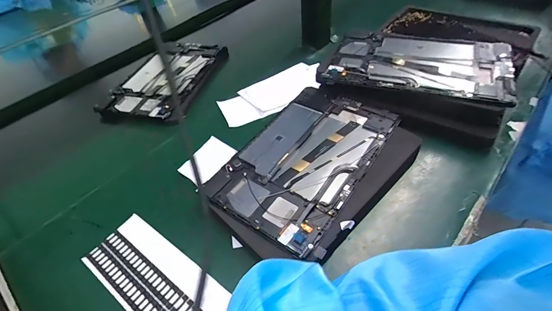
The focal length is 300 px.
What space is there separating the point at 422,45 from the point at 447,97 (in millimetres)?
142

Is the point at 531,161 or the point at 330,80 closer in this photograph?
the point at 330,80

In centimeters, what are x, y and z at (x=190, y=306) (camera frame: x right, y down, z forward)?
(-8.1, 14.4, 28.7)

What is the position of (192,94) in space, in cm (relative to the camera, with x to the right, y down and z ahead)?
(-14.6, -10.6, 52.4)

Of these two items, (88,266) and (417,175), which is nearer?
(88,266)

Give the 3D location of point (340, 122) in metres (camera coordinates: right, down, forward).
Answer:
(0.089, -0.045, 0.413)

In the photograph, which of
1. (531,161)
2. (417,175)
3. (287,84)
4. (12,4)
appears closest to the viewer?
(417,175)

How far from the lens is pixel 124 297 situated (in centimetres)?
29.9

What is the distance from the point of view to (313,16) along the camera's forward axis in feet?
1.82

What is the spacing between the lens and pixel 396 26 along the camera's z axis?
0.60 meters

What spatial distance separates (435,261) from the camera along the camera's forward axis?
210 mm

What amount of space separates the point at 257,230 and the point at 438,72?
0.33 meters

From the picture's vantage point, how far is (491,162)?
1.224 feet

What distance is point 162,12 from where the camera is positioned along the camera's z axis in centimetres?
103.0

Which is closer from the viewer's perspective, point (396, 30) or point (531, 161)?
point (396, 30)

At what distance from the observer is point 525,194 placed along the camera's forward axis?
797 millimetres

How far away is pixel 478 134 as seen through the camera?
385 mm

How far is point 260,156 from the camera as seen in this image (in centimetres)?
37.8

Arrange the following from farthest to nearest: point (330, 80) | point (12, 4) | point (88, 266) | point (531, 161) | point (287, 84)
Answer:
point (12, 4) → point (531, 161) → point (287, 84) → point (330, 80) → point (88, 266)

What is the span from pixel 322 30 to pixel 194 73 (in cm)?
25.7

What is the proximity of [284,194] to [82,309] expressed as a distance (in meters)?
0.23

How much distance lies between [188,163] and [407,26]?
0.52 meters

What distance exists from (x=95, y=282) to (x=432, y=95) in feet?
1.47
